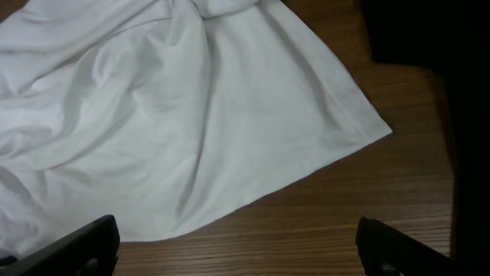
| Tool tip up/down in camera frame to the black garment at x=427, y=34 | up |
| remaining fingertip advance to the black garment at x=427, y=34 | 18.7 centimeters |
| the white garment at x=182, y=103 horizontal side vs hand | left |
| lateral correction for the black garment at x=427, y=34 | 17.7 centimeters to the right |
